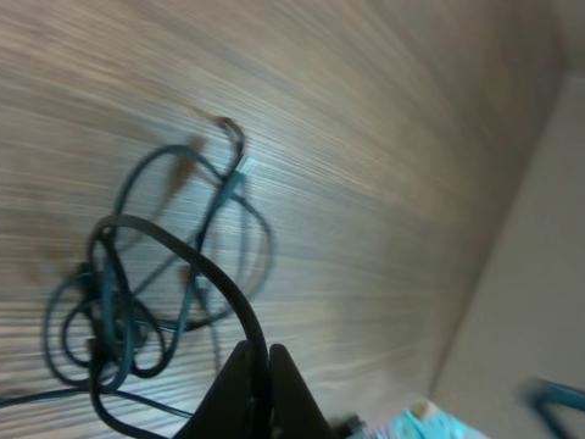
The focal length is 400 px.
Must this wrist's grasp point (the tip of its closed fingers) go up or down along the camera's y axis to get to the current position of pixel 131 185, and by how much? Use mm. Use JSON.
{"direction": "up", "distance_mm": 55}

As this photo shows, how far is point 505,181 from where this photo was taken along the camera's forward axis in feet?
2.587

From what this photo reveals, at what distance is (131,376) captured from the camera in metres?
0.285

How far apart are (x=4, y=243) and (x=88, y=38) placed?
0.115 meters

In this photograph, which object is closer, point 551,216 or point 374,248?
point 374,248

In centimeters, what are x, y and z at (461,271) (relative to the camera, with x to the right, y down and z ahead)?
(32.4, 10.0, 78.3)

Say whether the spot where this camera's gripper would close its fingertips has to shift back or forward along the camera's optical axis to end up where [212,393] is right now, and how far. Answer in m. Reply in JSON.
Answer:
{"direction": "back", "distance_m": 0.029}

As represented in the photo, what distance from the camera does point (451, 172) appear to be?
0.587 metres

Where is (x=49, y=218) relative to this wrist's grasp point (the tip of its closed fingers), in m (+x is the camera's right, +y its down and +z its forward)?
(-0.126, -0.034, 0.113)

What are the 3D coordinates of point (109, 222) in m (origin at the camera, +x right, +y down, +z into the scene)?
(-0.111, 0.002, 0.232)

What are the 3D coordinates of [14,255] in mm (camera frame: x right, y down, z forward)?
(-149, 19, 200)

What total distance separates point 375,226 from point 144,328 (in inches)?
11.63

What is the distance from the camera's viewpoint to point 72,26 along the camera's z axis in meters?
0.187

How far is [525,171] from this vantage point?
0.871 m

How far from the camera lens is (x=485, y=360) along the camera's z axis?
888 mm

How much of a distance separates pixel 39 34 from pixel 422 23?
356 millimetres

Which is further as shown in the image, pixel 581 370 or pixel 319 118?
pixel 581 370

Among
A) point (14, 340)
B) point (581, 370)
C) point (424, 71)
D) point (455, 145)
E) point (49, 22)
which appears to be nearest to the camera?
point (49, 22)

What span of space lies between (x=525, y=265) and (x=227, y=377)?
93.7cm

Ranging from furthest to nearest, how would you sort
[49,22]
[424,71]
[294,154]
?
1. [424,71]
2. [294,154]
3. [49,22]

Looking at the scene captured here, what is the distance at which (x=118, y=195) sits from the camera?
0.233 meters

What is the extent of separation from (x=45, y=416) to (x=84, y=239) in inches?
4.87

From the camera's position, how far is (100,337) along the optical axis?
0.248 m

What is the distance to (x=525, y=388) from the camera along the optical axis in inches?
32.97

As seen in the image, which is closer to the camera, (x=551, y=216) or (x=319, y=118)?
(x=319, y=118)

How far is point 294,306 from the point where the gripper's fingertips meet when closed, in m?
0.320

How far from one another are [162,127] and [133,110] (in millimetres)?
21
